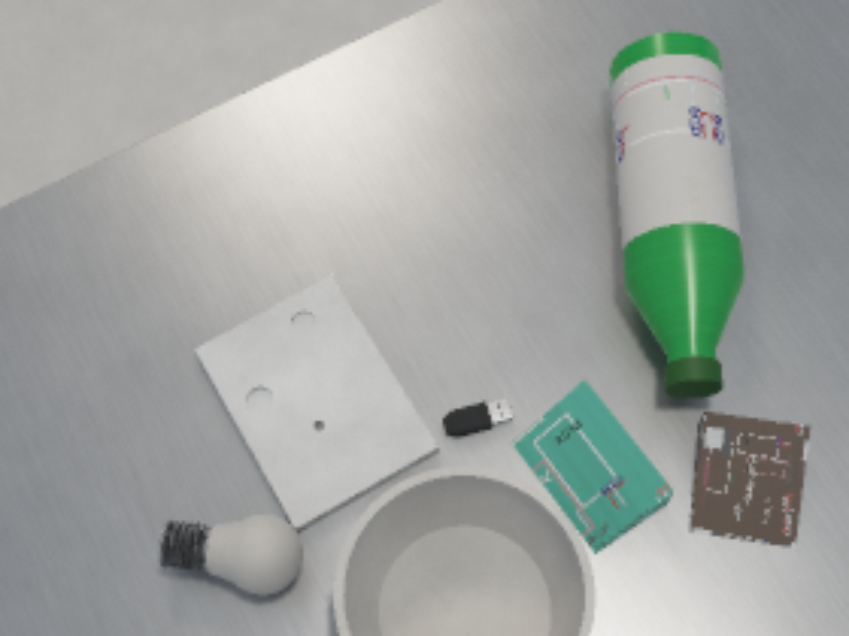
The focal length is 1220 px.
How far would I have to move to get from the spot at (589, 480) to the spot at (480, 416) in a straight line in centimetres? 6.9 cm.
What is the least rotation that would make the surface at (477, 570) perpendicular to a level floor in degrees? 90°.
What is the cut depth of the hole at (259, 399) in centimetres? 0.4 cm.
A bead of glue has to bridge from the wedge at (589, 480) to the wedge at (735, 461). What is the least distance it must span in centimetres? 1.3 cm.
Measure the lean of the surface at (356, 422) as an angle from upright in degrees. 90°.
